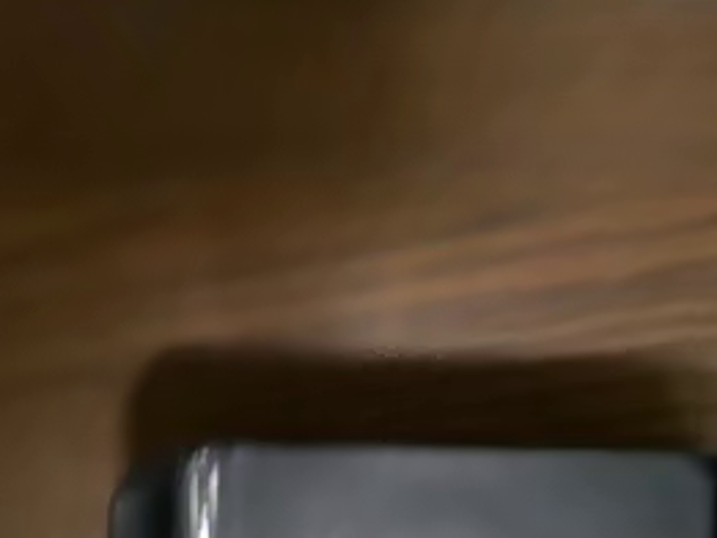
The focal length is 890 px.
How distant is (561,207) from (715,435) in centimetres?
8.4

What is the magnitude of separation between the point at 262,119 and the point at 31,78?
0.07m

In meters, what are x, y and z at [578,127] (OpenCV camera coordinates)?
(0.066, -0.042, 0.272)

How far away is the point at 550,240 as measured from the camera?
27.0cm

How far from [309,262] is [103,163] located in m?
0.07

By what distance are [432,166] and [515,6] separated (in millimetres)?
53

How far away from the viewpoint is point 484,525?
265 mm

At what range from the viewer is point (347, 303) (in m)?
0.27

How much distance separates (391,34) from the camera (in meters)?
0.27

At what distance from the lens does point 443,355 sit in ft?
0.88

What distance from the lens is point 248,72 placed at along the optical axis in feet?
0.88

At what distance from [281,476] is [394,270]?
0.07 metres

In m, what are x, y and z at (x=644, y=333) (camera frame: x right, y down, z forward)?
(0.086, 0.020, 0.271)

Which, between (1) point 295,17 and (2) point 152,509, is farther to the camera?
(1) point 295,17

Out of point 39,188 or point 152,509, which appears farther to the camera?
point 39,188

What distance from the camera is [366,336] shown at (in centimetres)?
26.8

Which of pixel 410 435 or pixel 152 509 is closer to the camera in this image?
pixel 152 509

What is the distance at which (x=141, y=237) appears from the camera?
0.27 m

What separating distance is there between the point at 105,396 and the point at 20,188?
68mm

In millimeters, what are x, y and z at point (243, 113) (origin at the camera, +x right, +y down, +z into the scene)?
(-35, -46, 269)

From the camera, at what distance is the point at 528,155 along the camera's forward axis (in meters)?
0.27
